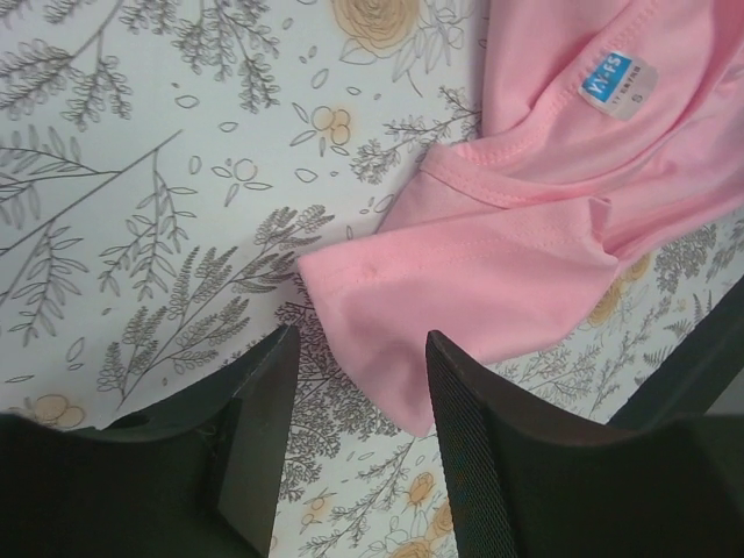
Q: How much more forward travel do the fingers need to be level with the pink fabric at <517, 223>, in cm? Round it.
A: 7 cm
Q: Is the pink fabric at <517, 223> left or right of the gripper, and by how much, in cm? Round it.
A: 7 cm to the right
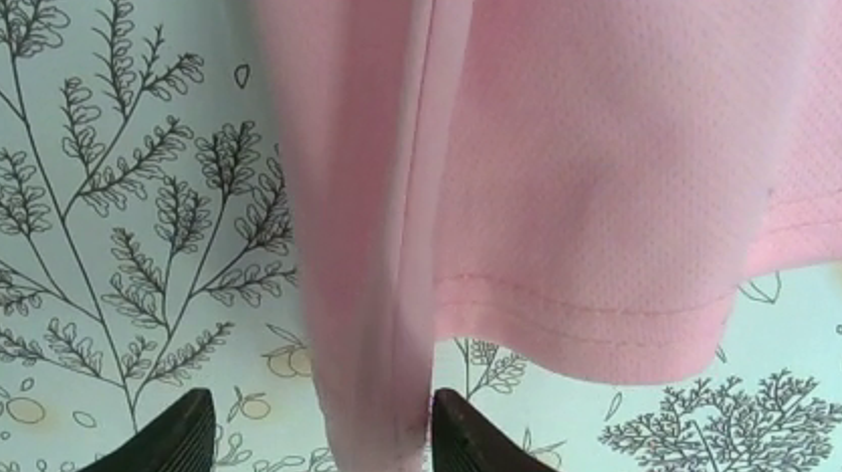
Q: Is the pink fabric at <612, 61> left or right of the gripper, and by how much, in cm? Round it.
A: 4 cm to the right
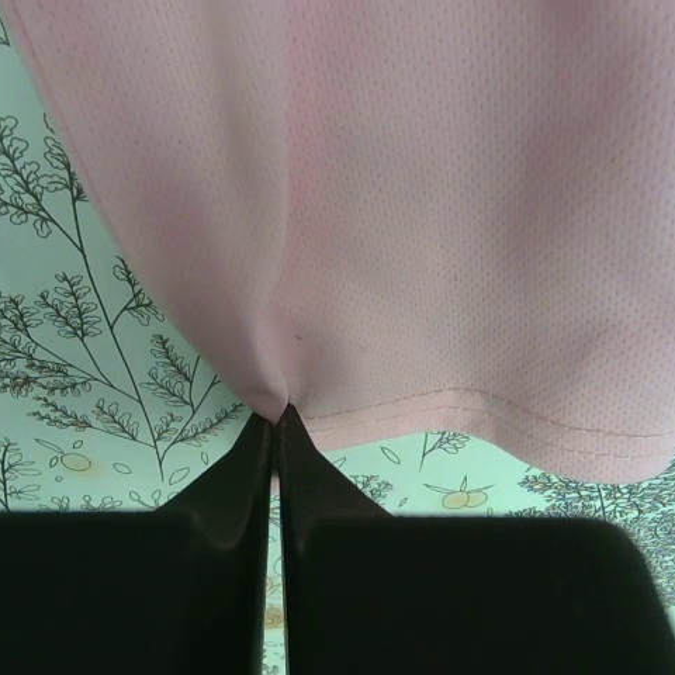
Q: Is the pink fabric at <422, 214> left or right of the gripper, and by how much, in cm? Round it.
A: 3 cm to the right
